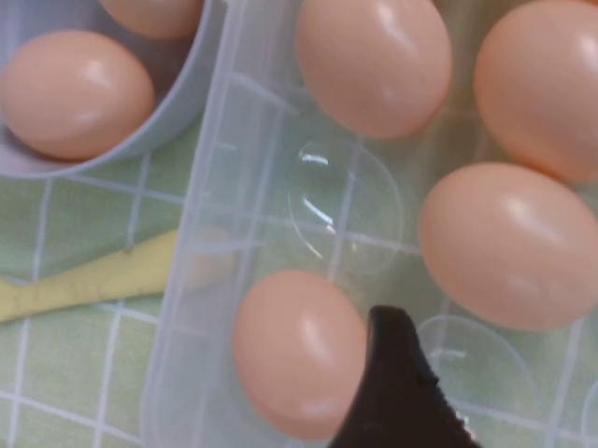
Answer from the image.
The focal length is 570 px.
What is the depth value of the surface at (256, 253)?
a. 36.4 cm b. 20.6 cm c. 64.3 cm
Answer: b. 20.6 cm
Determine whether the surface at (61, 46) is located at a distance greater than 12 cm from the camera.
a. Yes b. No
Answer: a. Yes
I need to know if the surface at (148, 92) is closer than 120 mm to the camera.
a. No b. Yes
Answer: a. No
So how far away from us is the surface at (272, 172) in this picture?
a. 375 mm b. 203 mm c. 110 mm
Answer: b. 203 mm
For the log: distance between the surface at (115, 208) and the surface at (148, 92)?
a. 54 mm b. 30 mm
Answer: a. 54 mm
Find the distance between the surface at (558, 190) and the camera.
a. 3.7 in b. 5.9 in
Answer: b. 5.9 in
